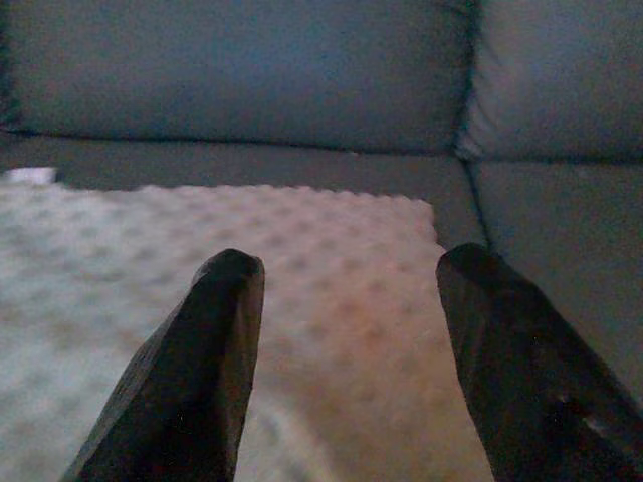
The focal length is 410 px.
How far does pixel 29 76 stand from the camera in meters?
0.458

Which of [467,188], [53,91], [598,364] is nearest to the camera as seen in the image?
[598,364]

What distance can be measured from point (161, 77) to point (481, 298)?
1.451 feet

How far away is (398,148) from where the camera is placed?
1.416 feet

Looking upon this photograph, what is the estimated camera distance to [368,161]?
41.1 centimetres

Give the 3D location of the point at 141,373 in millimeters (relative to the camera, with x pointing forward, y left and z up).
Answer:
(63, 28, -21)

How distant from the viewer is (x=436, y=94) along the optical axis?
413mm

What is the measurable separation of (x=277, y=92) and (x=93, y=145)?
20.7 cm

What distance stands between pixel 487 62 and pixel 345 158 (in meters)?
0.165

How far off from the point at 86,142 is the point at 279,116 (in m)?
0.215

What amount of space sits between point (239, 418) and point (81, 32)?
19.37 inches

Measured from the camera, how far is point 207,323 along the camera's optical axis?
66 mm

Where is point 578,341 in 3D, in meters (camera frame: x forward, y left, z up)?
(0.064, -0.040, -0.016)

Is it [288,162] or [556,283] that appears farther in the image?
[288,162]

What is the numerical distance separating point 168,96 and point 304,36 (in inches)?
6.24

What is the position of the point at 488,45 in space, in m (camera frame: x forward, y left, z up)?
(0.389, -0.159, 0.185)

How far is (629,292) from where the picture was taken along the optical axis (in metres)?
0.278

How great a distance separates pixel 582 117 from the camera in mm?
386

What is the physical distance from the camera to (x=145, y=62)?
0.424m

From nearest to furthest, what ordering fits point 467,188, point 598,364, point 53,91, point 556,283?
point 598,364 < point 556,283 < point 467,188 < point 53,91

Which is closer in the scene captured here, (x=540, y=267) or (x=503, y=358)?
(x=503, y=358)

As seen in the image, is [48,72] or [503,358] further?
[48,72]

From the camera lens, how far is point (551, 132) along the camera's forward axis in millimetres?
398
